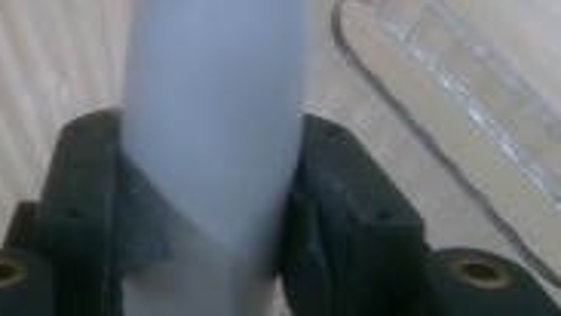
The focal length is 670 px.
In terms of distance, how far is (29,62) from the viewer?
20.7cm

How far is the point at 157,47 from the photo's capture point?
0.081 meters

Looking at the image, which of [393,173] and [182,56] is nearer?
[182,56]

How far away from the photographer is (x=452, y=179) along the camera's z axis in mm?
219

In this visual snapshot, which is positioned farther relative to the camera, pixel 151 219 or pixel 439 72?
pixel 439 72

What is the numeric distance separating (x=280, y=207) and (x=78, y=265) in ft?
0.103

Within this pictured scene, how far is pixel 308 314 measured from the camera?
0.088 meters

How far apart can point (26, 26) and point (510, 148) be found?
16.0 cm

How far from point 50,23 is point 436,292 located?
17.9cm

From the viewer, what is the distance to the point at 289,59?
84mm

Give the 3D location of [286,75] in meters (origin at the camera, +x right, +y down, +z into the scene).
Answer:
(0.000, -0.010, 0.084)

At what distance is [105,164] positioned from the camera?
0.083 metres

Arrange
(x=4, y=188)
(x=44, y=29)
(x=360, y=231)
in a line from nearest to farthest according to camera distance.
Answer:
(x=360, y=231) < (x=4, y=188) < (x=44, y=29)

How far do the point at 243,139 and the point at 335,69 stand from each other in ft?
0.480

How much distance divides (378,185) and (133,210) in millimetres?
32

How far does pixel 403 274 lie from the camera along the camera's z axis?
7.8 centimetres

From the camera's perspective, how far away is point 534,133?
0.750 feet

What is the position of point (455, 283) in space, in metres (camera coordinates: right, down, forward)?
(0.017, 0.013, 0.073)

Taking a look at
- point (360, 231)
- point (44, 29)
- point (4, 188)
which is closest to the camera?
point (360, 231)

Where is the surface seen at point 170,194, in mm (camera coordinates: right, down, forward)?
(-15, 5, 87)

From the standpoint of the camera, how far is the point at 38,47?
209mm

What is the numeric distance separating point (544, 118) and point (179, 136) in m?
0.175
